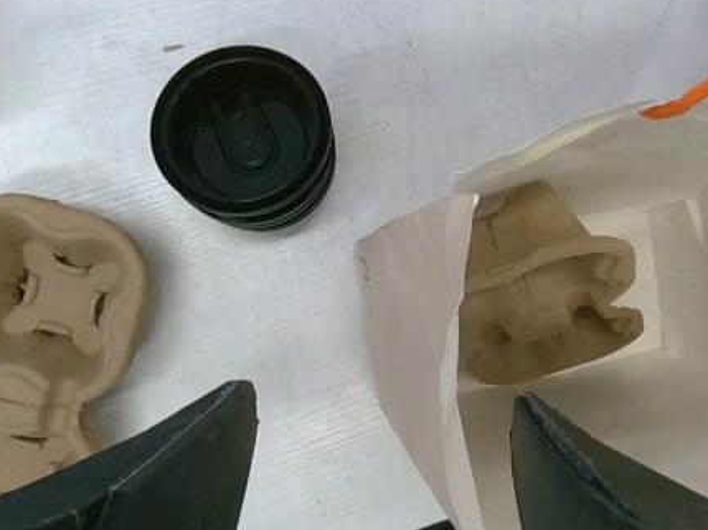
**After a pan to centre the round black lid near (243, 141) that goes twice as far as needed, on which side of centre does the round black lid end up, left or right?**
right

**Which would be the incorrect pick if the instruction was 'take the one on the left in this view', the brown pulp cup carrier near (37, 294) or the round black lid?**
the round black lid

**In the camera view, which side of the brown pulp cup carrier, right or left, faces toward the gripper?**
right

